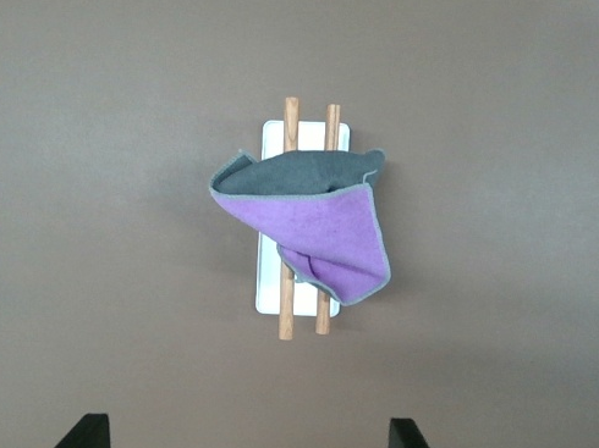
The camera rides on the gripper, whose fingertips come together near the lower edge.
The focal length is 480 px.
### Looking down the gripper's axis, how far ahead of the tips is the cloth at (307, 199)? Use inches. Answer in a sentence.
Only counting the approach direction, the cloth at (307, 199) is forward of the fingertip plane by 11.0 inches.

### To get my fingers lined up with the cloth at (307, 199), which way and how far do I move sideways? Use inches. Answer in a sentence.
The arm's lateral step to align the jaws with the cloth at (307, 199) is 1.4 inches to the right.

